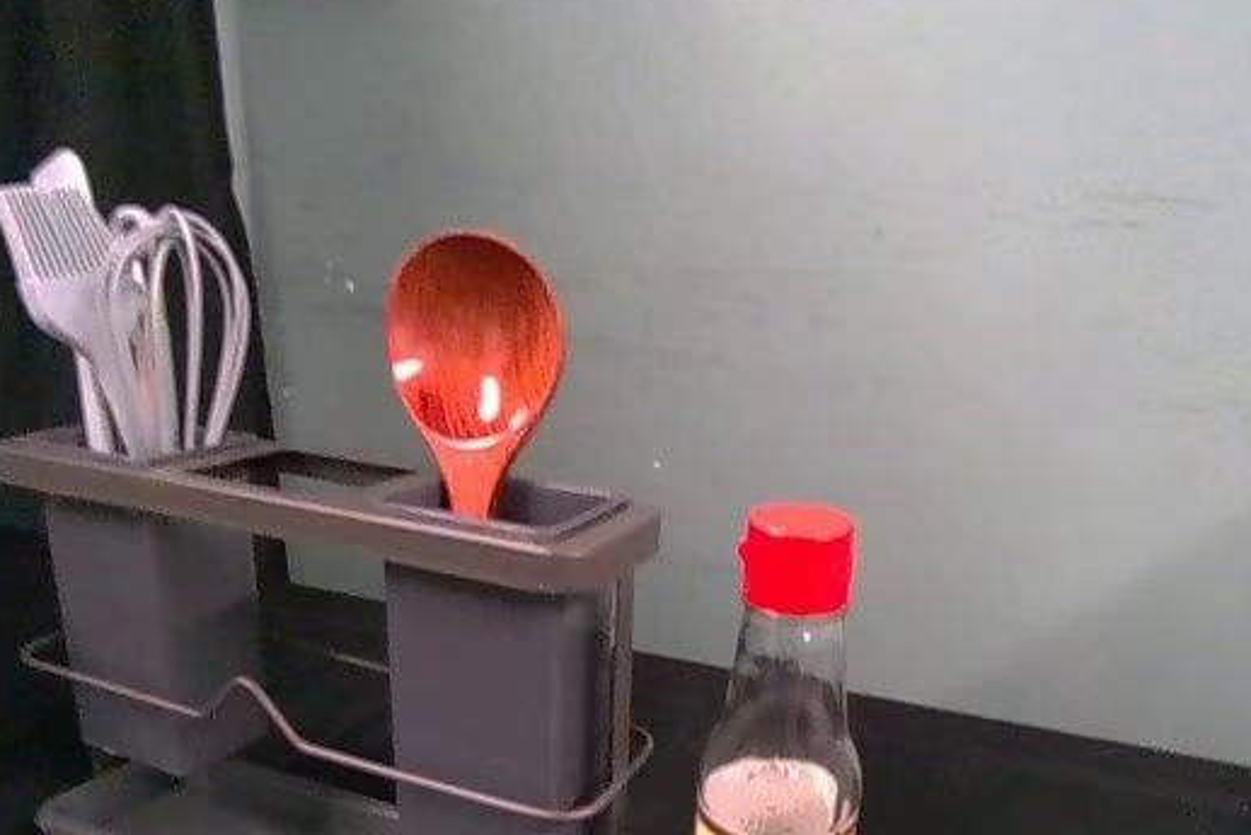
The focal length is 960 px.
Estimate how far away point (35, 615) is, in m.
0.592
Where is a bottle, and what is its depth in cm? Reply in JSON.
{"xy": [777, 804], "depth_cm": 25.4}
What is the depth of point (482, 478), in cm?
29.8
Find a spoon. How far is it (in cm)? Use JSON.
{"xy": [475, 325], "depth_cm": 31.0}
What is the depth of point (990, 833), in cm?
41.3
